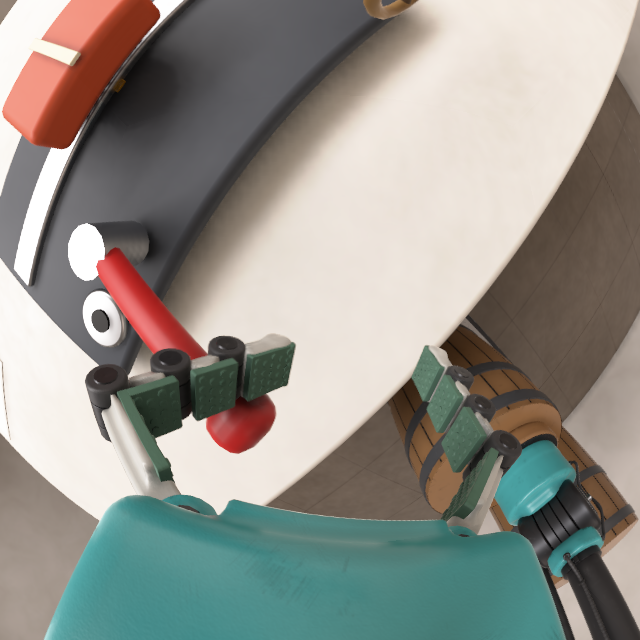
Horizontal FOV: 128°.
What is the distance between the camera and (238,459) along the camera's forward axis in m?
0.308

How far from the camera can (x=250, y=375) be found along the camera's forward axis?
10.7 cm

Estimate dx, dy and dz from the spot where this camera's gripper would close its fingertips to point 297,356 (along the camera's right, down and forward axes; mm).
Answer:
(-25, 20, 114)

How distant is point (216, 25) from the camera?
0.429ft

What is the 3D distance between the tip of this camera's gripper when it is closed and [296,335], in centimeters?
11.0

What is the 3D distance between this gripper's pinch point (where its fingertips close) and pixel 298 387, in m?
0.138

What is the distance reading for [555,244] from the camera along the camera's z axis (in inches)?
40.93

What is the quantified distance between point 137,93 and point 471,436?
31.2 centimetres

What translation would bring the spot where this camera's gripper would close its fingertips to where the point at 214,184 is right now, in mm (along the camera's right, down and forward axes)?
(-79, -110, 30)

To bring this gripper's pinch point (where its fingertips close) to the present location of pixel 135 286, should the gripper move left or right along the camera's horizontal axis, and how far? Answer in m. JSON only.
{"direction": "left", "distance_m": 0.104}

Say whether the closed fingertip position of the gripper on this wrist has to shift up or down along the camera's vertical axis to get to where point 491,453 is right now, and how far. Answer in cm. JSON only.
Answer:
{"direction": "down", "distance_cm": 3.1}

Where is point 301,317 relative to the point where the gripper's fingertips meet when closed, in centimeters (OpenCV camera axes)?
(-2.0, -1.6, 10.2)

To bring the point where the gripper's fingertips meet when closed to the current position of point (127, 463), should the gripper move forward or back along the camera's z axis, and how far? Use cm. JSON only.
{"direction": "back", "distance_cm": 9.4}

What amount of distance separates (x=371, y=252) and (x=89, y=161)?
0.264 meters

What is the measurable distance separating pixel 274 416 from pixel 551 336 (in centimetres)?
166.4

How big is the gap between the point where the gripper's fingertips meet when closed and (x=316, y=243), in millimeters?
112

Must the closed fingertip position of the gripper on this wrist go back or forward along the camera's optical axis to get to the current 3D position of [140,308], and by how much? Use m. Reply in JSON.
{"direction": "back", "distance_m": 0.020}

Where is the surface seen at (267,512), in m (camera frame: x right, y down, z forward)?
(-0.009, 0.034, 0.042)

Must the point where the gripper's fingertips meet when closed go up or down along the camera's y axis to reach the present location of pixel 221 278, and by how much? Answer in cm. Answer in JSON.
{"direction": "up", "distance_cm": 5.0}

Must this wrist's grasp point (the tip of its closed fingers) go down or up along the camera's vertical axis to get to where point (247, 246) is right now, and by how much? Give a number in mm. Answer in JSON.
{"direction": "up", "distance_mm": 76}
